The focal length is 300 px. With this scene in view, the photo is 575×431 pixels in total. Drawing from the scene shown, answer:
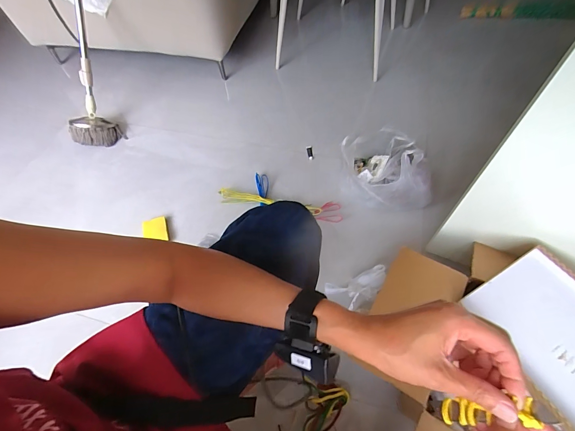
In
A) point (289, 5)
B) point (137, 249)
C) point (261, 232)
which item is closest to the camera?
point (137, 249)

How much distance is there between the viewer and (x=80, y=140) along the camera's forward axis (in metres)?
1.195

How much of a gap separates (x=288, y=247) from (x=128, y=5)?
4.157 feet

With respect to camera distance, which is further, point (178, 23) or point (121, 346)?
point (178, 23)

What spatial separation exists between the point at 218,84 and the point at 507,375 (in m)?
1.434

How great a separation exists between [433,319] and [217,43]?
4.427 ft

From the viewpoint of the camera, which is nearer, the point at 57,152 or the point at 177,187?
the point at 177,187

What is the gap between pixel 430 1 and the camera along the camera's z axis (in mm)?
1764

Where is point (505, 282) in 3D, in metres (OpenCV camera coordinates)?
(0.454, 0.140, 0.633)

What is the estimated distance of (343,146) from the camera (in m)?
0.867

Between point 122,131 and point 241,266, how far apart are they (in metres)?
1.157

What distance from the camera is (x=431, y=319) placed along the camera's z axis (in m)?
0.269

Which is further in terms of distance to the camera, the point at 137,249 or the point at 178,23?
the point at 178,23

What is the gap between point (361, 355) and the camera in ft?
0.926

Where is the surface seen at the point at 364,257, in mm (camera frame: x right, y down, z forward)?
(239, 129, 941)

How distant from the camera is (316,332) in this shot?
0.305 metres

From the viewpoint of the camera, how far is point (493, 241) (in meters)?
0.744

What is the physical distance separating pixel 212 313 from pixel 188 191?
82.3 cm

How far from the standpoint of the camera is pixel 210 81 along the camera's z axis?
137.7 cm

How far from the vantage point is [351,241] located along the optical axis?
96.7 centimetres

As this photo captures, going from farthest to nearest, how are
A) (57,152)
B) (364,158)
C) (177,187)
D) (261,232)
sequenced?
(57,152) → (177,187) → (364,158) → (261,232)

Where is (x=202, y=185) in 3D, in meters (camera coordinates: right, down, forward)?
(-0.307, -0.108, 1.102)

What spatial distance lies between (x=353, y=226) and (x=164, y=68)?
1.127 metres
